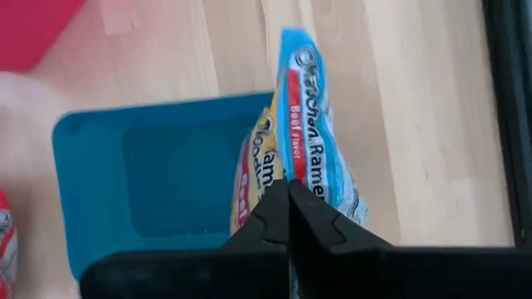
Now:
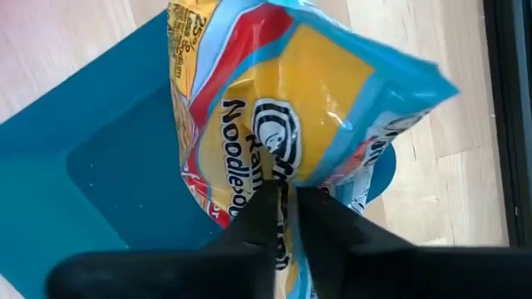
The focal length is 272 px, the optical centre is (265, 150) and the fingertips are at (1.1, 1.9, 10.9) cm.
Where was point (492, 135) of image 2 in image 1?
[499, 166]
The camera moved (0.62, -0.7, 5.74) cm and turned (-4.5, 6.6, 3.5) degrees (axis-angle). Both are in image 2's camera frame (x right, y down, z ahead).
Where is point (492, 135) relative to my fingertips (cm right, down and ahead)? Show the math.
In image 1: (499, 166)
Lens distortion: small
Without the rotation = (499, 166) rotated by (4.5, -6.6, -3.5) degrees = (449, 132)
Disparity in x = 449 - 492 = -43 px
Pixels from centre = 449 - 265 = 184 px
Depth = (focal length · move right - pixels from centre · move ahead) / disparity = (272 · 0.62 - 184 · 5.74) / (-43) = (168.64 - 1056.16) / (-43) = -887.52 / (-43) = 20.6 cm
Right of the camera ≈ 17.5 cm
Down from the camera ≈ -1.1 cm
From the fingertips = (right, down, depth) - fingertips = (17.5, -1.1, 20.6) - (1.1, 1.9, 10.9) = (16.4, -3.0, 9.7) cm
Would closing now pinch that exact spot? no
